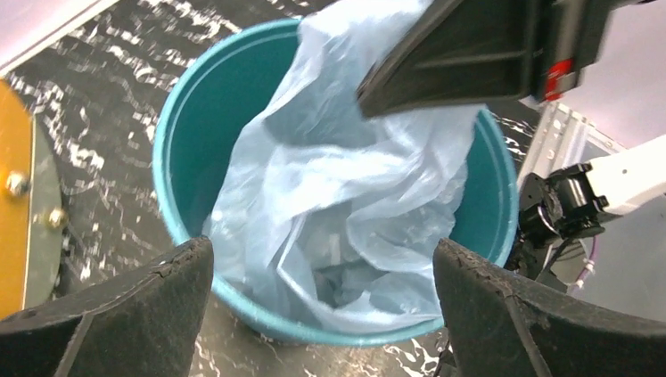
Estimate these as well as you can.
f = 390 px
**What distance is the spot at 45,115 from the camera at, in inches? Format: JSON**
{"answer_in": 20.1}

**What distance is the spot at 95,239 from the camera at, in inches? Format: JSON**
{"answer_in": 17.9}

**What distance is the spot at 259,33 from the camera at, in inches? Format: JSON**
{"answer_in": 11.4}

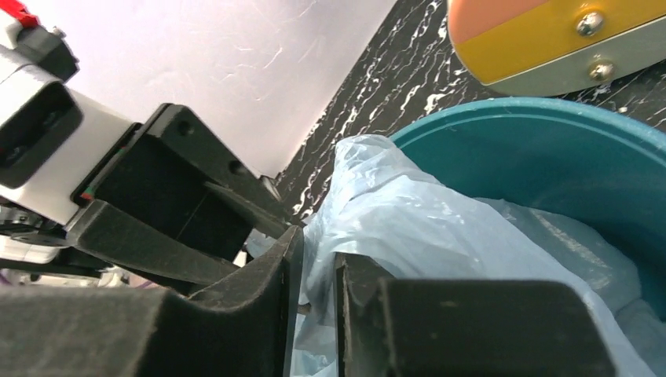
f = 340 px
**What distance is the spot at 237,119 from the camera at, in inches? Format: JSON**
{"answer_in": 30.5}

**What distance is the spot at 363,102 from the camera at, in inches? Format: JSON**
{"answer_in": 27.8}

**What distance is the spot at 341,223 from the camera at, in inches? Format: JSON**
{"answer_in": 4.7}

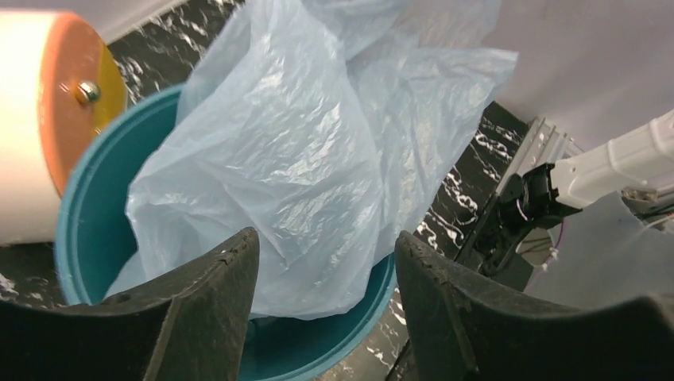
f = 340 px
**What distance is the spot at 288,282 from the camera at, in inches? Format: JSON**
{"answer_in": 8.0}

**What distance is the spot at 638,109 from the camera at, in inches? Format: JSON**
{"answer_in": 25.4}

**What distance is the spot at 142,296 from the camera at, in inches? Format: JSON**
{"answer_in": 2.9}

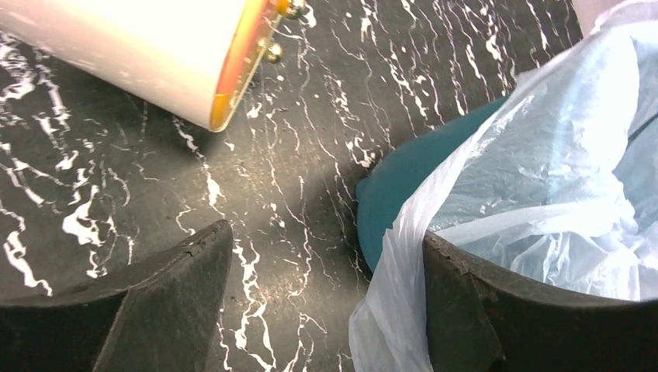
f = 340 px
**What distance is the spot at 406,56 from the camera at, in inches? Format: JSON**
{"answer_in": 18.5}

**What distance is the spot at 429,268 from the camera at, in inches? Format: JSON**
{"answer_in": 4.6}

**What distance is the spot at 136,67 from the camera at, in inches? Format: JSON**
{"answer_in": 8.0}

